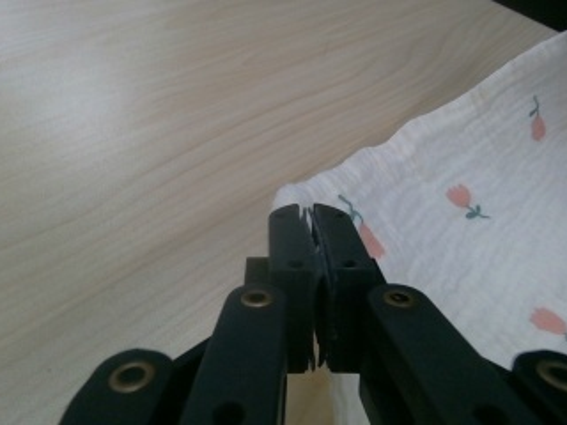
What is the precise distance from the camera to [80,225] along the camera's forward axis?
0.172 m

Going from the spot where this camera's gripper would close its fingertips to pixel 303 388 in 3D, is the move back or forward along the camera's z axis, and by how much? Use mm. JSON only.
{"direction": "forward", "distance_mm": 30}

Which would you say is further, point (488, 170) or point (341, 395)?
point (488, 170)

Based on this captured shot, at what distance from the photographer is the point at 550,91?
248mm

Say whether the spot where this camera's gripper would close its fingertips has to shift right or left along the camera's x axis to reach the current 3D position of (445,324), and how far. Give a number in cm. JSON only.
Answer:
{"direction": "right", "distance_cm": 2.1}

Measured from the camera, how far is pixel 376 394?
7.0 cm

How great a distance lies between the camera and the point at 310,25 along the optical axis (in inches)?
13.52

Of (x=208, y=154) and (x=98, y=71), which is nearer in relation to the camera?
(x=208, y=154)

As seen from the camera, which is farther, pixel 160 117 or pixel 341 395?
pixel 160 117

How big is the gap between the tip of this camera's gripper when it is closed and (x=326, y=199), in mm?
93

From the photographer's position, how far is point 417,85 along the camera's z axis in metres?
0.312

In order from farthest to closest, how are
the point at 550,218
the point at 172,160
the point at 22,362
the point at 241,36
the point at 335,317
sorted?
the point at 241,36, the point at 550,218, the point at 172,160, the point at 22,362, the point at 335,317

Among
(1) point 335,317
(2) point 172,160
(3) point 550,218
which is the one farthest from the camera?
(3) point 550,218

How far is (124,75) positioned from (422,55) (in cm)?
25.6

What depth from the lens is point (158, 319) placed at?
15.3 centimetres

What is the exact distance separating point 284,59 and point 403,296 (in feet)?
0.867

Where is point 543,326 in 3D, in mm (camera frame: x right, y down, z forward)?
(123, 54, 186)

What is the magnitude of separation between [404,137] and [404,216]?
0.191 ft

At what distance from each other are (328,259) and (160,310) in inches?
3.88

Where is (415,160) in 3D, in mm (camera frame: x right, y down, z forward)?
(79, -31, 234)

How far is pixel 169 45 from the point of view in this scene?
0.280 metres

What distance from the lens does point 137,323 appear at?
0.150 metres

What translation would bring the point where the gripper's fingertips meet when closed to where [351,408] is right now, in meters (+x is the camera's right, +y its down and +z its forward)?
(0.019, 0.063, 0.025)

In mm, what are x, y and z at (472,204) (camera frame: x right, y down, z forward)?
(109, -5, 227)

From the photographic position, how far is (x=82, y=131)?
20.8cm

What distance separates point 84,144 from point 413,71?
0.863 feet

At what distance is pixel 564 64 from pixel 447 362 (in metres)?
0.261
